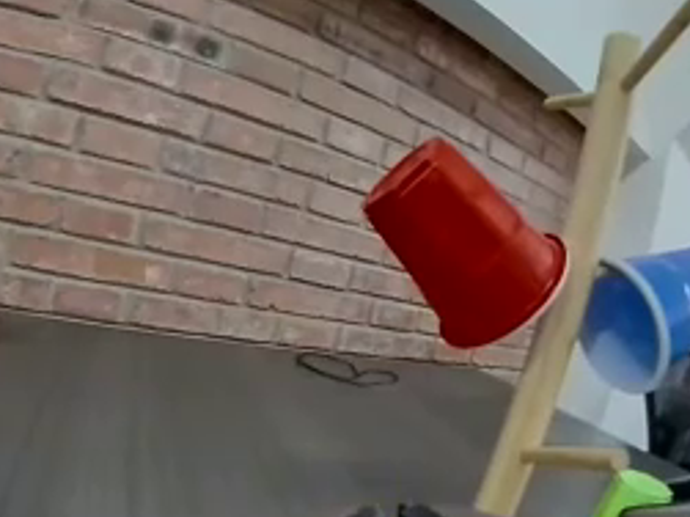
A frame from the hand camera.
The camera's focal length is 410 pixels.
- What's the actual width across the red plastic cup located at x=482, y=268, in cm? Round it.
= 5
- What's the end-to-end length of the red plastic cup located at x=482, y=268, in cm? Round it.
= 8
